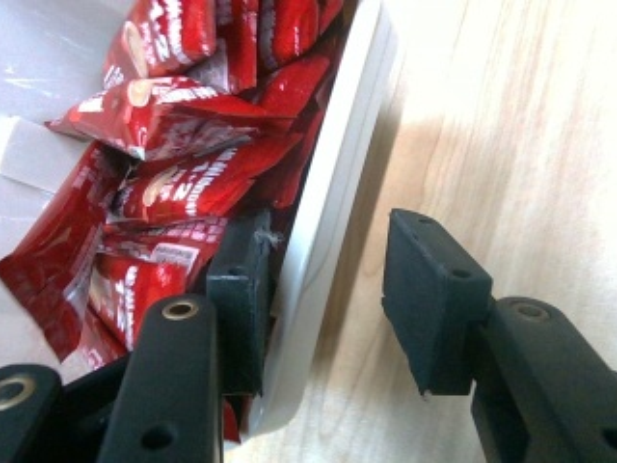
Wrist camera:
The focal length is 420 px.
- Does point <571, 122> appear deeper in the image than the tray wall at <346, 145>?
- yes
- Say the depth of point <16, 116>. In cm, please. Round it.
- 17 cm from the camera.
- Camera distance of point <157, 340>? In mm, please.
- Point <157, 340> sits about 65 mm away.
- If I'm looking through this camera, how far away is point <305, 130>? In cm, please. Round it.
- The depth is 11 cm.
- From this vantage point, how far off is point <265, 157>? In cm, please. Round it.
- Around 10 cm.
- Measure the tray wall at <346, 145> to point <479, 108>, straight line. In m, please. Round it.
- About 0.06 m apart.
